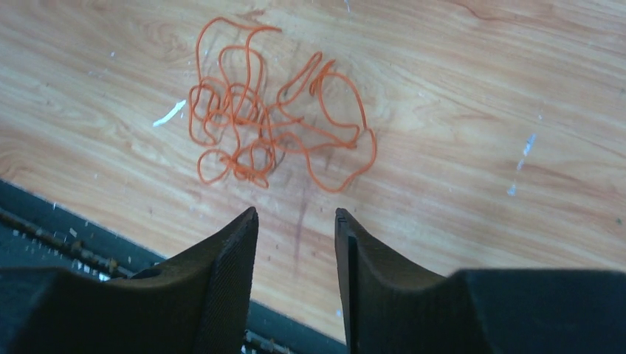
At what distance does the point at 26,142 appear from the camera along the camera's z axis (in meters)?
0.279

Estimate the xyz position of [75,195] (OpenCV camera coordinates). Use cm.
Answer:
(-20.2, 1.8, 27.1)

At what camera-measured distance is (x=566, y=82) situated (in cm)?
20.3

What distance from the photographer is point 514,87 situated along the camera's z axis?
209 millimetres

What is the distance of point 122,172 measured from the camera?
0.262 metres

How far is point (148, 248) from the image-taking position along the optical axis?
0.861 ft

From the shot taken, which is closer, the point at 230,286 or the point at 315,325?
the point at 230,286

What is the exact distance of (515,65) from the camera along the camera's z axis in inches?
8.20

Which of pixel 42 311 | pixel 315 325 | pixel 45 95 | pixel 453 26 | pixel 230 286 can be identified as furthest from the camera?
pixel 45 95

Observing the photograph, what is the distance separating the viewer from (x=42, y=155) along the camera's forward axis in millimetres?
276

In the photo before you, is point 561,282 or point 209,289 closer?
point 561,282

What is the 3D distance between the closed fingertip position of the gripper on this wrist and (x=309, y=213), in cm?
8.6

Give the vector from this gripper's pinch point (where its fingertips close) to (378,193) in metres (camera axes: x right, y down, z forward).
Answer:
(0.054, -0.006, 0.077)

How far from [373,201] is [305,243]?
0.059 m

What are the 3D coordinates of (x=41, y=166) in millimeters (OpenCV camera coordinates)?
(-236, -8, 277)

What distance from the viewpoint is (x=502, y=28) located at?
209 mm

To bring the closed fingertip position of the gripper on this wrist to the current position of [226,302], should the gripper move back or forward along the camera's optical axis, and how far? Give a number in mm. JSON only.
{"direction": "back", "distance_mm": 61}

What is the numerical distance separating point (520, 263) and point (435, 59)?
149 mm

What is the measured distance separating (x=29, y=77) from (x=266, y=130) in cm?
22.4

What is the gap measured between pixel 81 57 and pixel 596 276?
1.123 feet

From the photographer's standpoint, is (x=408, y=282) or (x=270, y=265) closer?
(x=408, y=282)

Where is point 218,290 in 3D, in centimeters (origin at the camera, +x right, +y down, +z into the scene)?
(-2.3, 2.9, 8.0)

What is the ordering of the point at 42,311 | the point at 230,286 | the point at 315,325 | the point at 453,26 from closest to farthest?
1. the point at 42,311
2. the point at 230,286
3. the point at 453,26
4. the point at 315,325

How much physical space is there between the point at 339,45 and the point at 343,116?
51 millimetres

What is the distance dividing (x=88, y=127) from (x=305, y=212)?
199 millimetres

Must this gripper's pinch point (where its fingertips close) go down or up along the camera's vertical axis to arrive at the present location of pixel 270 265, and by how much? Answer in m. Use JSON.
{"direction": "down", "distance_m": 0.049}

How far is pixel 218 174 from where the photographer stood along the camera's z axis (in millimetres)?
247
